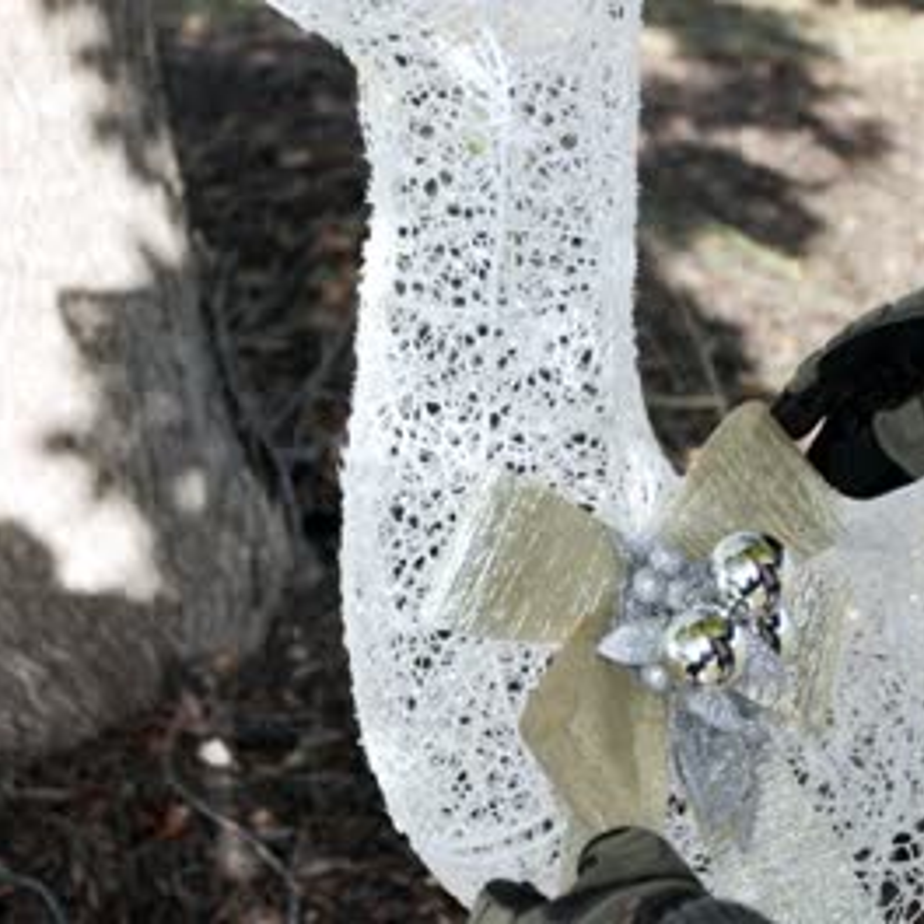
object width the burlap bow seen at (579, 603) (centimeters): 16.5
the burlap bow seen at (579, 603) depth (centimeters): 118.5
